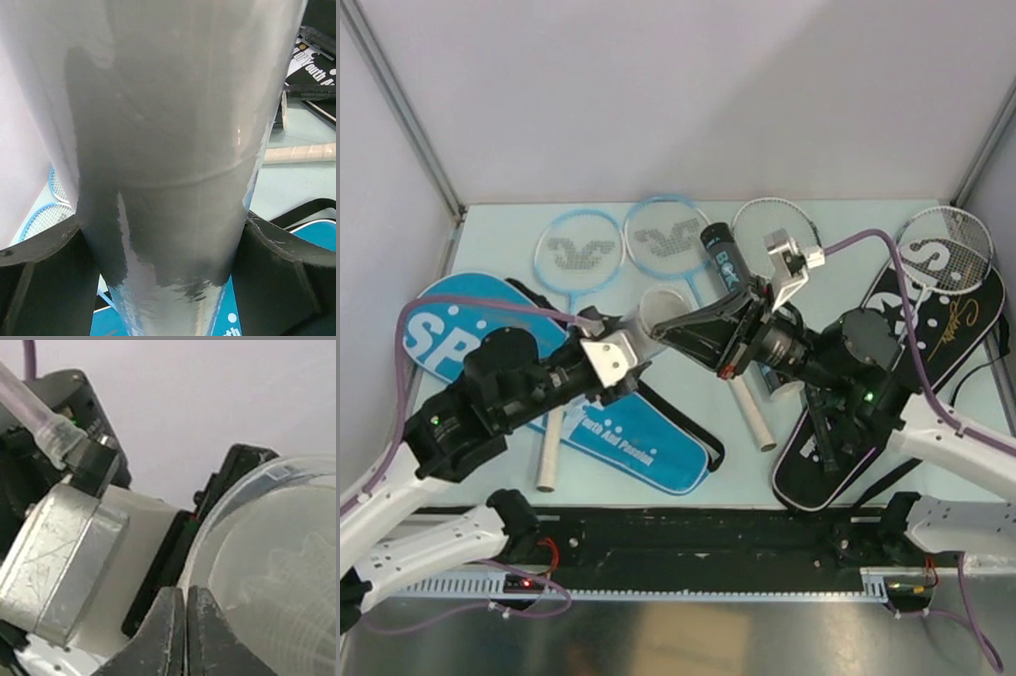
Which object lies further away from the lens, the spot at pixel (x=133, y=511) or the spot at pixel (x=111, y=531)? -> Of the pair the spot at pixel (x=133, y=511) and the spot at pixel (x=111, y=531), the one farther out is the spot at pixel (x=133, y=511).
Which is the more faraway one, the spot at pixel (x=42, y=522) or the spot at pixel (x=154, y=551)? -> Between the spot at pixel (x=154, y=551) and the spot at pixel (x=42, y=522), the one that lies farther from the camera is the spot at pixel (x=154, y=551).
Camera-to-spot at pixel (x=268, y=613) range? A rough figure will do. -> The camera is separated from the spot at pixel (x=268, y=613) by 14 cm.
How far away from the viewer does the spot at pixel (x=111, y=598) sit? A rough figure will do. -> From the viewpoint of this photo, the spot at pixel (x=111, y=598) is 20 cm away.
If I'm looking through this camera, how far away is the spot at pixel (x=290, y=527)? A rough figure will do. -> From where the picture was taken, the spot at pixel (x=290, y=527) is about 14 cm away.
